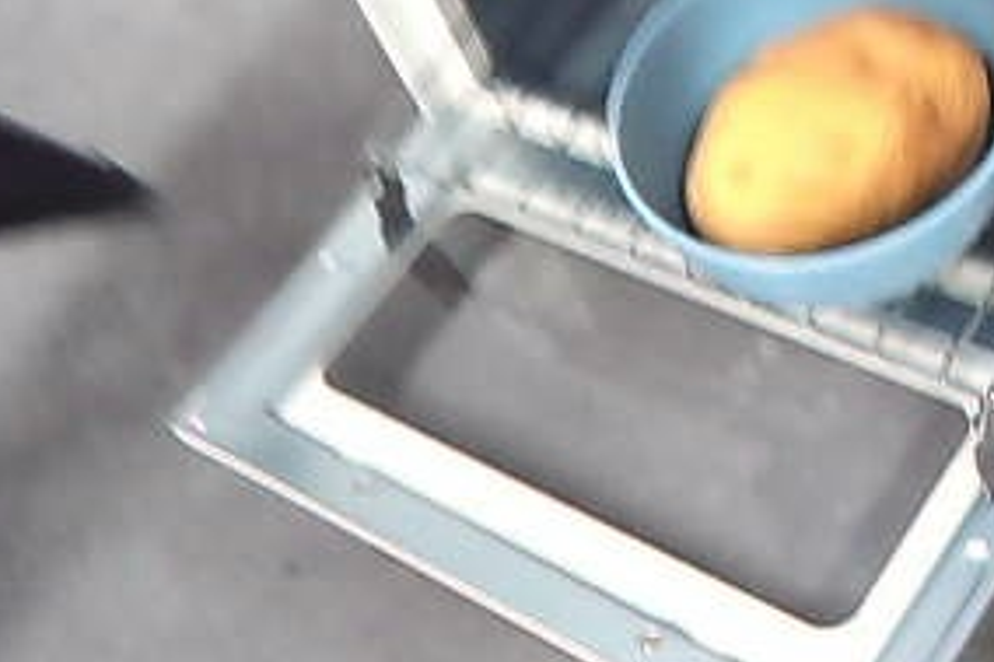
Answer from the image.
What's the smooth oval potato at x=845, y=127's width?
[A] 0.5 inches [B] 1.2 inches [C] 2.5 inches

C

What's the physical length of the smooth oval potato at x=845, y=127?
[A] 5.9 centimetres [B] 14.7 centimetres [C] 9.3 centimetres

C

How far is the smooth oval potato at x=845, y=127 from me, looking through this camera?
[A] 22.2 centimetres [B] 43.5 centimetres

B

